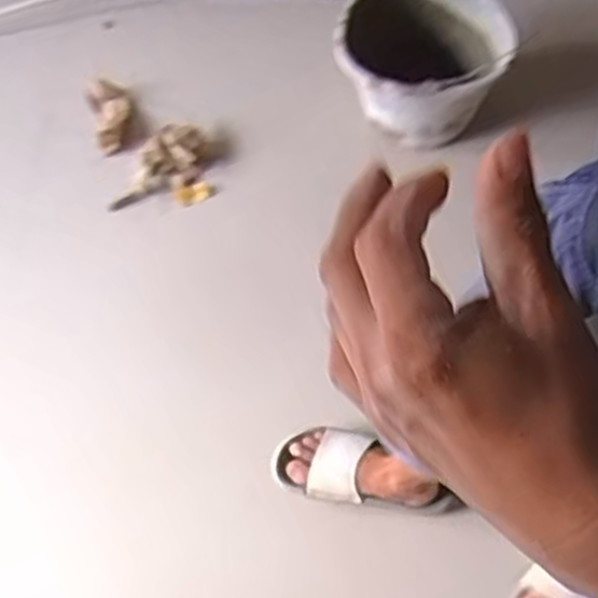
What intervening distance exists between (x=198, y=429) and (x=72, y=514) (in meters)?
0.260

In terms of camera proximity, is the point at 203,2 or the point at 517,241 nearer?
the point at 517,241

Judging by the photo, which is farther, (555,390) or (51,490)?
(51,490)

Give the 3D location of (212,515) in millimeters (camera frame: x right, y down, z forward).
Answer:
(-156, 398, 1548)

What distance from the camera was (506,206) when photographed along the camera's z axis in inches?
10.11

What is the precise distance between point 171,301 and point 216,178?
0.234m

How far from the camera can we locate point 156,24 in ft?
5.694

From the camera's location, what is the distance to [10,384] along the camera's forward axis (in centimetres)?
148.4

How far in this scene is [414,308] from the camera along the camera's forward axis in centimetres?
25.2

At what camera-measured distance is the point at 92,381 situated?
1522 millimetres

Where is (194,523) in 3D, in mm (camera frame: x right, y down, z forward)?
(-189, 409, 1542)

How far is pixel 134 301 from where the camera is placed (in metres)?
1.537

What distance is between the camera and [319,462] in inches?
48.14

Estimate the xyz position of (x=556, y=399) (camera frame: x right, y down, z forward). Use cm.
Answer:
(7.6, 3.0, 24.3)

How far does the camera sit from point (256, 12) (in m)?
1.725

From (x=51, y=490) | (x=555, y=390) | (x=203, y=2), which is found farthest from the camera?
(x=203, y=2)

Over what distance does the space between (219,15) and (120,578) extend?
1085 millimetres

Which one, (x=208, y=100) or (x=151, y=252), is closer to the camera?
(x=151, y=252)

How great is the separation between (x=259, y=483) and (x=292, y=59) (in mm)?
851

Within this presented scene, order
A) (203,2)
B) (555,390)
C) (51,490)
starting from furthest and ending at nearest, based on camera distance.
(203,2) > (51,490) > (555,390)

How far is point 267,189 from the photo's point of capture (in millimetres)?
1572

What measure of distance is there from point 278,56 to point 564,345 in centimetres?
160.0

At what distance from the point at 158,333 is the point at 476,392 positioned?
134.1 centimetres
